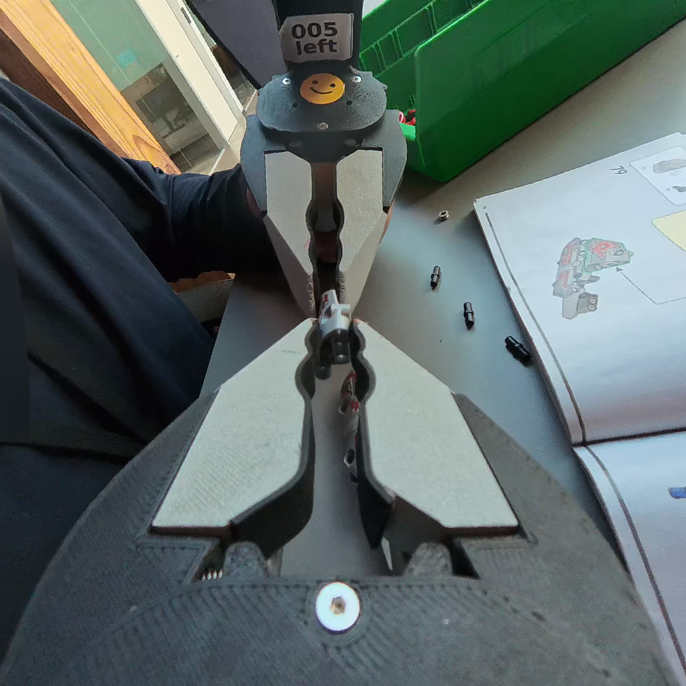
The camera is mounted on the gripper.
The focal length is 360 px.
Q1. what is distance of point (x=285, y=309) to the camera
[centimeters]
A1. about 31.0 cm

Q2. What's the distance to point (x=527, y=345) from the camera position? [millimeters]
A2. about 193 mm

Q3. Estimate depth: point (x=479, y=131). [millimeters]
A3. about 303 mm

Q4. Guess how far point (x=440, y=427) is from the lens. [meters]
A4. about 0.084 m

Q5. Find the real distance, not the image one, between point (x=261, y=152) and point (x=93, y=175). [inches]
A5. about 9.7 in

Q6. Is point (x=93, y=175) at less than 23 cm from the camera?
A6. no

